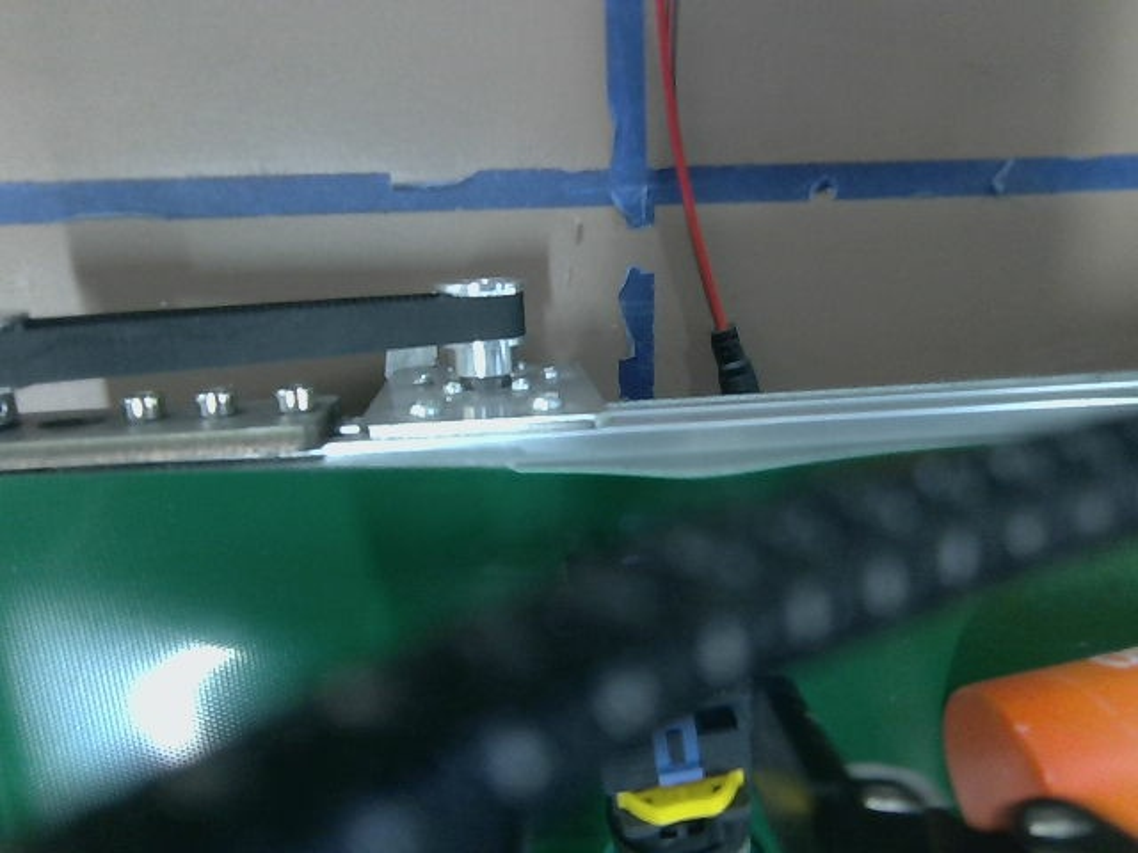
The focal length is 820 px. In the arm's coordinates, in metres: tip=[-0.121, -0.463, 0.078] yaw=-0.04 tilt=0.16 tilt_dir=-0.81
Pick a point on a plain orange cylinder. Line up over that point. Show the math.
Plain orange cylinder: pixel (1041, 733)
Spot straight below the gripper: (637, 725)
Error right in the image ≈ 0.075 m
Error up in the image ≈ -0.002 m
Image right, in the arm's axes = (cos(yaw), sin(yaw)) = (cos(-0.04), sin(-0.04)) = (0.999, -0.040)
Image up, in the arm's axes = (-sin(yaw), cos(yaw)) = (0.040, 0.999)
Move = error right * image right + error up * image up = 0.075 * (0.999, -0.040) + (-0.002) * (0.040, 0.999) = (0.075, -0.005) m
New position = tip + move = (-0.121, -0.463) + (0.075, -0.005) = (-0.046, -0.468) m
Length of the move = sqrt(0.075^2 + (-0.005)^2) = 0.075 m
Already lined up (within 0.02 m)? 0.075 >= 0.02, so no
